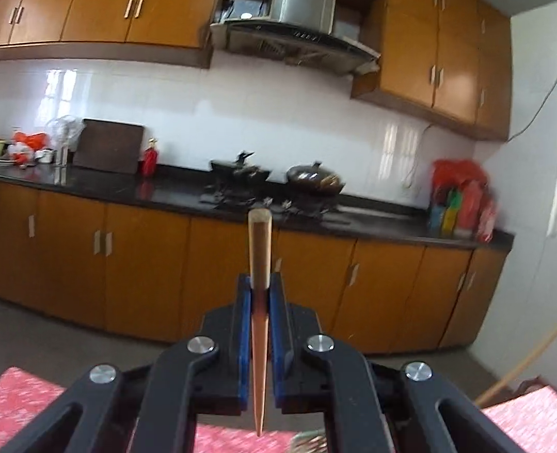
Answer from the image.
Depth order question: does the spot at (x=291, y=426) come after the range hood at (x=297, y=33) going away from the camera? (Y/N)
N
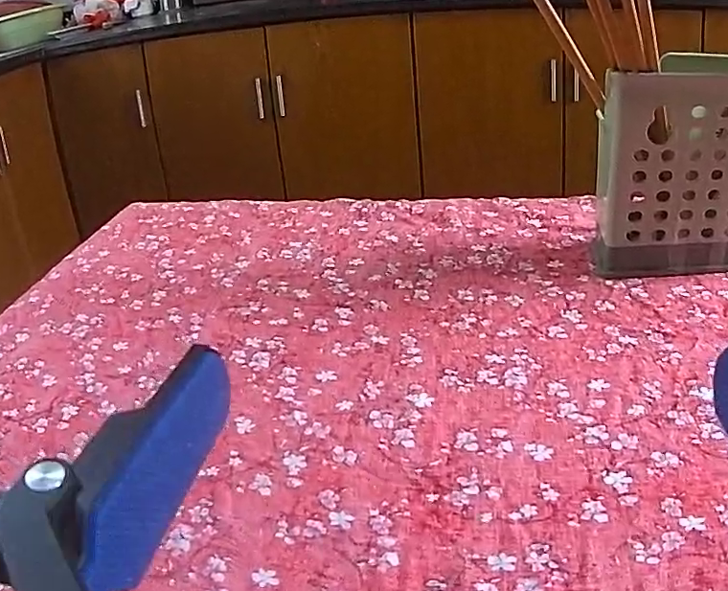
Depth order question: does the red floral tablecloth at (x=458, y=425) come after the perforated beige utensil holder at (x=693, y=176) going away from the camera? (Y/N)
N
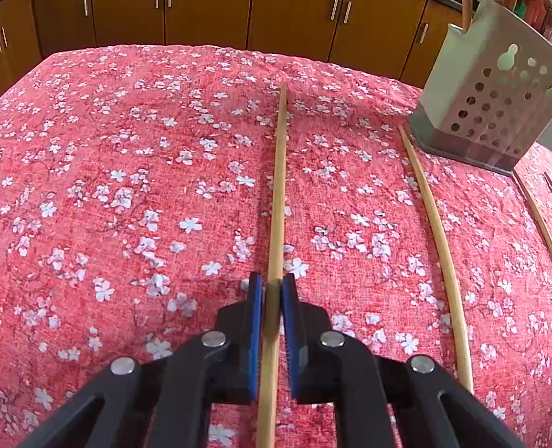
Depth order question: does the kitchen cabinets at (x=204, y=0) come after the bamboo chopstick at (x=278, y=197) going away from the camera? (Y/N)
Y
